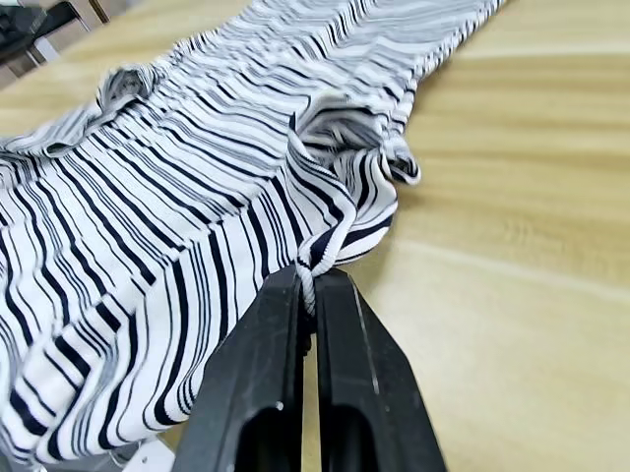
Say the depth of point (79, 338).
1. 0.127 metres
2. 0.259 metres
1
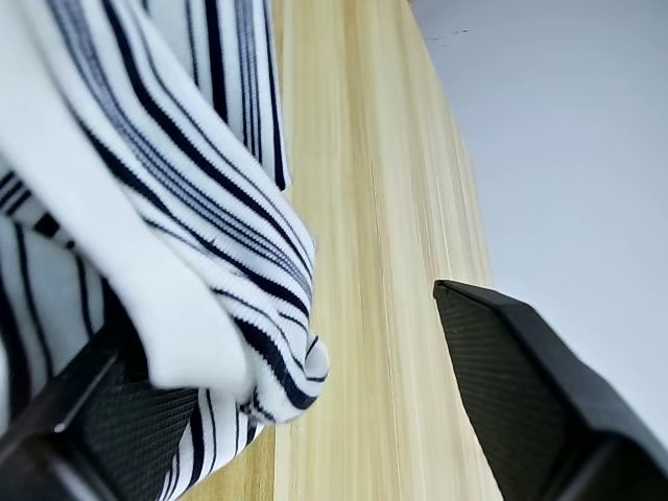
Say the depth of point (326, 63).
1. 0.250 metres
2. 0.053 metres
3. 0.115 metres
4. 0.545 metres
1
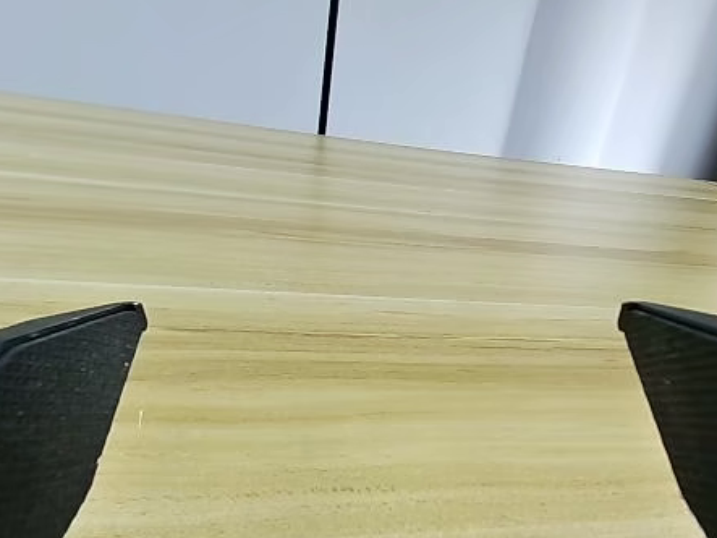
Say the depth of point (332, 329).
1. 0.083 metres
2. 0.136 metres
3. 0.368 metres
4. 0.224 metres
4
